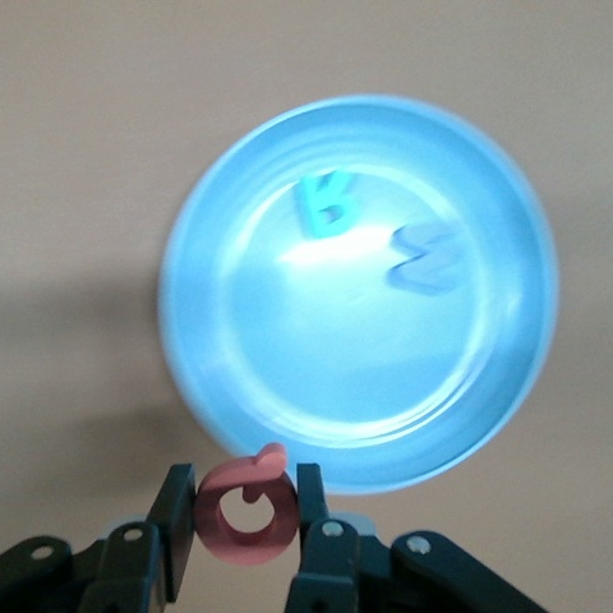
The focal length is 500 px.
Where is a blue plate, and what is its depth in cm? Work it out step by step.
Position in the image: (360, 286)
Edges: (177, 220), (543, 361)
Apparent span = √((543 - 177)² + (361 - 220)²) = 392 px
Real span ≈ 19.6 cm
Depth = focal length · real span / apparent span = 500 · 19.6 / 392 = 25.0 cm
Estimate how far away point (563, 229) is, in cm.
27.4
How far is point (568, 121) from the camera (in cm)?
26.9
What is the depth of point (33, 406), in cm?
25.6
